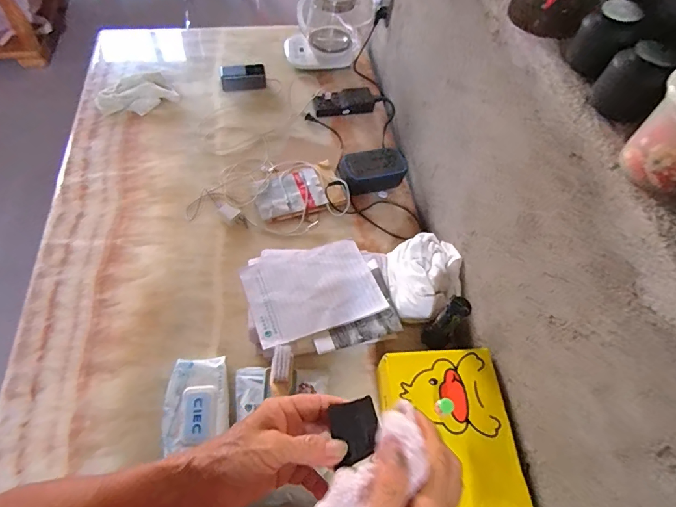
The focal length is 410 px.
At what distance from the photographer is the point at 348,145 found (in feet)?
3.598

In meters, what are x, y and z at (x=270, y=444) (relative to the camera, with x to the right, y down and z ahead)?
(-0.051, 0.142, 0.305)

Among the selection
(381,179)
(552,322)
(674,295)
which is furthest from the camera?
(381,179)

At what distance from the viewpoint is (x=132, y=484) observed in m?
0.295

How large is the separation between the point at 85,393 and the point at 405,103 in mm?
1010

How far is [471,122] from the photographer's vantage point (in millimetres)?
781

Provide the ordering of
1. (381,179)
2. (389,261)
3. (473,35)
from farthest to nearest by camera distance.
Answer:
1. (381,179)
2. (389,261)
3. (473,35)

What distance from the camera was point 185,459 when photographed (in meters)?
0.301

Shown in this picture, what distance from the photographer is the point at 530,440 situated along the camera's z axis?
65.8cm

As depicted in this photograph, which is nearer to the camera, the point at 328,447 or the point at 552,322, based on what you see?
the point at 328,447

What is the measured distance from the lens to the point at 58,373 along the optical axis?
0.741m

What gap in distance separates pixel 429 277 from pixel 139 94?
0.929 m

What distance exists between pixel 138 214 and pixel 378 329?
0.613 metres

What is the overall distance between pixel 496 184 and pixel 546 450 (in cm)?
41.4

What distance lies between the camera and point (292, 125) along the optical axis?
3.706 feet

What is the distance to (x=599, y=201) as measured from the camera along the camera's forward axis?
49.8 centimetres

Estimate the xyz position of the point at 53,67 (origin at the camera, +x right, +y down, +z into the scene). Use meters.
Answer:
(-1.368, -0.896, 1.877)

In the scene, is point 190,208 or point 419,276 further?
point 190,208

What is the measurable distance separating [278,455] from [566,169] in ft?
1.594

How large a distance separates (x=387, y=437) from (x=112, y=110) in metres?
1.158

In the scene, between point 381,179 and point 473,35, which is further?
point 381,179

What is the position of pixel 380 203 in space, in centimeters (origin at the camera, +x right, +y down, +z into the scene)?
(10.0, -12.1, 101.6)

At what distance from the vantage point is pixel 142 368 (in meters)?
0.758
